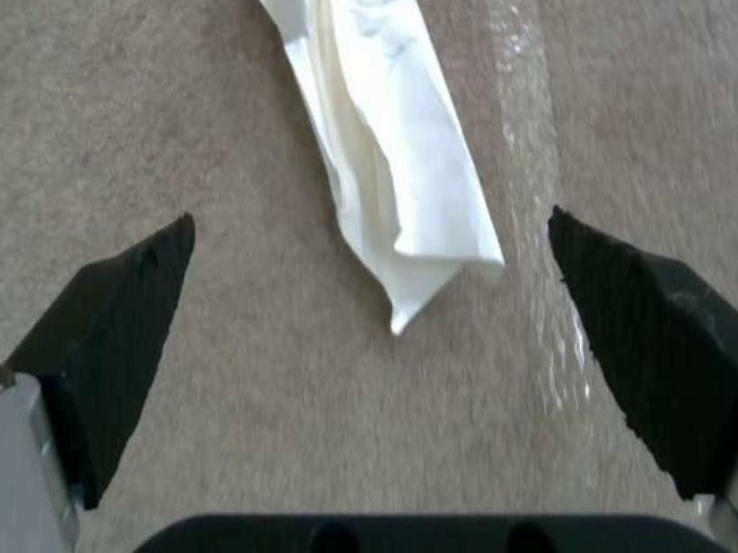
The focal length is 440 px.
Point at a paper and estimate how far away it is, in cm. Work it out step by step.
Position in the image: (375, 115)
Opposite edges: (311, 126), (443, 74)
Span in pixels = √((443 − 311)² + (126 − 74)²) = 142 px
Actual span ≈ 7.9 cm
Depth = focal length × actual span / span in pixels = 440 × 7.9 / 142 = 24.5 cm
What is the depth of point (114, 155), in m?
0.260
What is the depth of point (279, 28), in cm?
25.7
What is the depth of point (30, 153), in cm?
25.4
